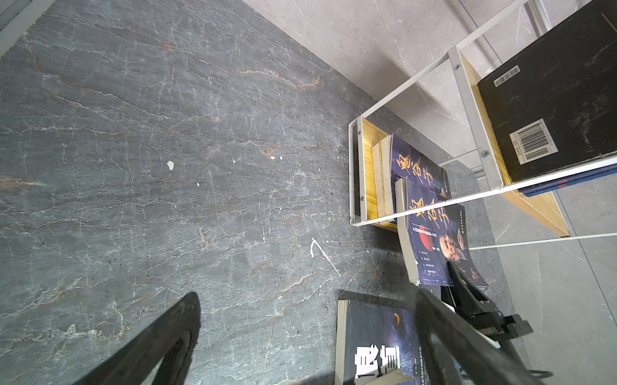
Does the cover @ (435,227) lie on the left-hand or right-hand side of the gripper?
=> Relative to the gripper, the cover @ (435,227) is on the right.
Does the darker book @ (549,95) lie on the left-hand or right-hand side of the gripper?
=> Relative to the gripper, the darker book @ (549,95) is on the right.
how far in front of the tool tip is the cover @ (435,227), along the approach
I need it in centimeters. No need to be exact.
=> In the gripper's forward direction, the gap from the tips to the cover @ (435,227) measures 22 cm.
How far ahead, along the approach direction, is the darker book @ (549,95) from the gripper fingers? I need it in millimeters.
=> The approach depth from the fingertips to the darker book @ (549,95) is about 168 mm.
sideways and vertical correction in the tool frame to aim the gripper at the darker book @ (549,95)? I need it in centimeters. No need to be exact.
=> The alignment correction needed for the darker book @ (549,95) in the gripper frame is 24 cm to the right and 6 cm up.
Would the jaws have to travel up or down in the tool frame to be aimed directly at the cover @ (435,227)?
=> In gripper coordinates, pointing straight at the cover @ (435,227) requires the gripper to move down.
